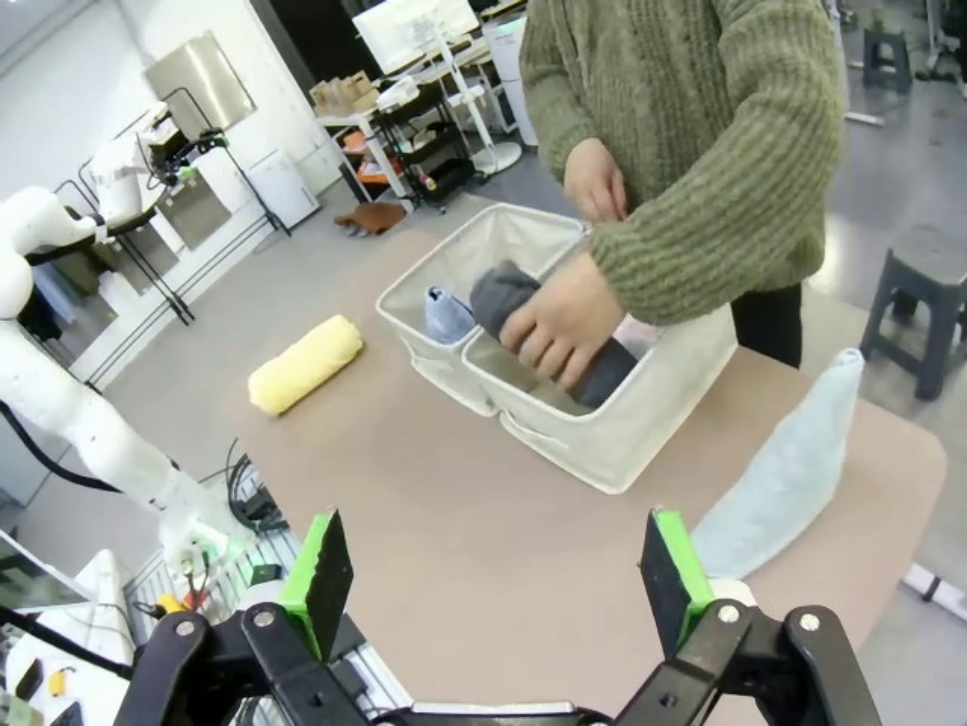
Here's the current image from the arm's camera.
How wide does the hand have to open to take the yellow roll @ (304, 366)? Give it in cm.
Around 8.8 centimetres across.

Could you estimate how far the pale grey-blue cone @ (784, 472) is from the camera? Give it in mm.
427 millimetres or so.

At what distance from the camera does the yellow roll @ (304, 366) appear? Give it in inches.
37.1 inches from the camera.

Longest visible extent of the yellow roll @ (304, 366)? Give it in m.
I'd guess 0.236 metres.

